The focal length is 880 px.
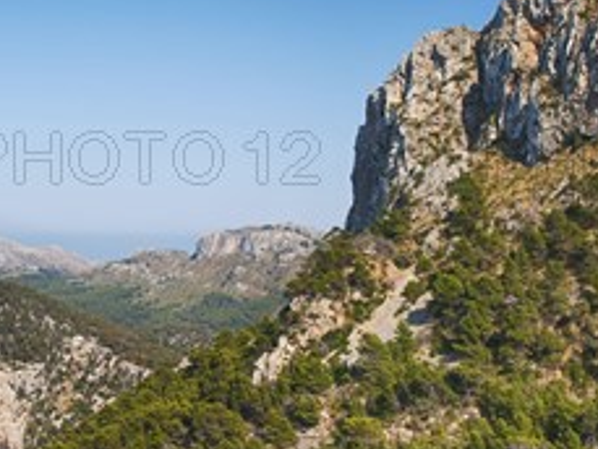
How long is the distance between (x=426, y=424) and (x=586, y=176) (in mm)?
30419

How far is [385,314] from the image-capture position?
75.4 meters

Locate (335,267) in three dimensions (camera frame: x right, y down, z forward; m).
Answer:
(3.03, 3.82, 77.53)

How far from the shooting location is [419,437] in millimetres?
60427

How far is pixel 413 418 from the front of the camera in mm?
63731

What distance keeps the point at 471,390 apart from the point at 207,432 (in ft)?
63.8

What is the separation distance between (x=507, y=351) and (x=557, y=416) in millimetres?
9334

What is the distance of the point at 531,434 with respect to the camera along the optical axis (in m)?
57.2

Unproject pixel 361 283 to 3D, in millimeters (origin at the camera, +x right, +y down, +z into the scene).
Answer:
(5313, 5198, 77738)

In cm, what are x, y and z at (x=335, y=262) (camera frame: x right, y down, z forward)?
(305, 339, 7804)

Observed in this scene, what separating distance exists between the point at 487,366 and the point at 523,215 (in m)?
19.0

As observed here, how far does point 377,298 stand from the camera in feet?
253

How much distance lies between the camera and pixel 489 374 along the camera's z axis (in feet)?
216

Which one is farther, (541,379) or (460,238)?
(460,238)

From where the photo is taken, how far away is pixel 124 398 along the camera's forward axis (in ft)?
234

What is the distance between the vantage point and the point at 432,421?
207 ft

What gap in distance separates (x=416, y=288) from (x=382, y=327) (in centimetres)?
478

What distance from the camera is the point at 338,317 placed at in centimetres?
7533

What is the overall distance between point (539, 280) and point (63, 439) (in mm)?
39456
